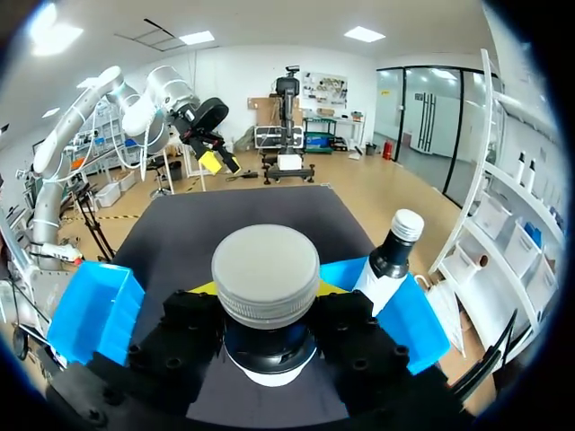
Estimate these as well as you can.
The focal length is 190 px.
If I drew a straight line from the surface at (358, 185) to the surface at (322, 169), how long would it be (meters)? About 0.71 m
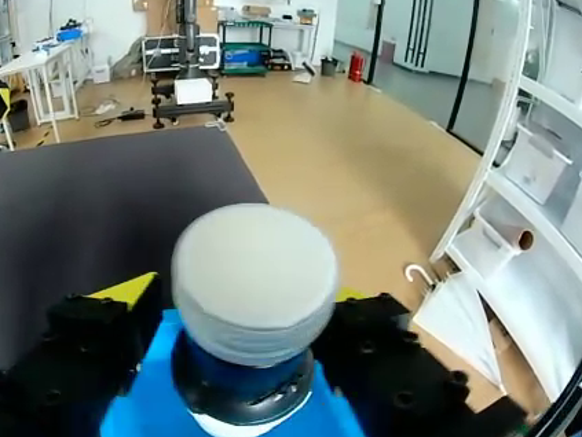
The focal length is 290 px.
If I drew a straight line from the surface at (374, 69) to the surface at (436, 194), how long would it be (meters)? About 2.58 m
